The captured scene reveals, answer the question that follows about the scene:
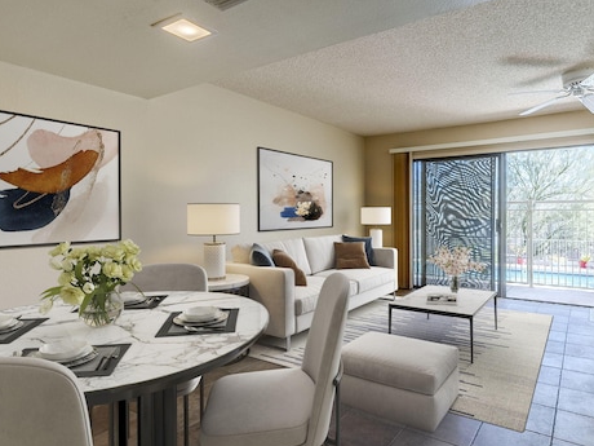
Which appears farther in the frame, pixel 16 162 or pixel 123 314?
pixel 16 162

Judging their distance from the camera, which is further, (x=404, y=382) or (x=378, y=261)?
(x=378, y=261)

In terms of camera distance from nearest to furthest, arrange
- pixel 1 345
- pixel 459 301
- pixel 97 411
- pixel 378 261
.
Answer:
1. pixel 1 345
2. pixel 97 411
3. pixel 459 301
4. pixel 378 261

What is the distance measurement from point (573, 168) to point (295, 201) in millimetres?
4395

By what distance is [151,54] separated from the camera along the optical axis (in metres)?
2.41

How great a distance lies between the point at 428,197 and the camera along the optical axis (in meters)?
5.74

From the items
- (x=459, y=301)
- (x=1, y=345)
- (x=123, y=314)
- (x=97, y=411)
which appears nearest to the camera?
(x=1, y=345)

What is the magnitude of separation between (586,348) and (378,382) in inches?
88.0

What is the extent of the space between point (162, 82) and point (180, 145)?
815 millimetres

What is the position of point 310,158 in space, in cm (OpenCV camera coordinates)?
(21, -88, 505)

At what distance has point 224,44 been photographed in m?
2.23

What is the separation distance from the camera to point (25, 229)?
2.77 metres

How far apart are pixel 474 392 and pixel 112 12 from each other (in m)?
3.03

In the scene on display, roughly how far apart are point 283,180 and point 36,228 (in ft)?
8.33

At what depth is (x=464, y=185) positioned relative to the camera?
5.34 metres

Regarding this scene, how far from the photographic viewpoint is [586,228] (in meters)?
5.33

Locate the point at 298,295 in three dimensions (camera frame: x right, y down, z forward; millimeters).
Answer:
(40, 644, 3412)

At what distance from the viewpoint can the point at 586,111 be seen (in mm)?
4233

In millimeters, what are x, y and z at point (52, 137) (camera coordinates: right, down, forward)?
(-1688, -606, 2835)

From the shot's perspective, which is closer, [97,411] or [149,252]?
[97,411]

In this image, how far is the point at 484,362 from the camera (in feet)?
9.31

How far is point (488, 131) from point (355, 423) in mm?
4423

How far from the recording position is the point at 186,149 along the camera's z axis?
368 centimetres
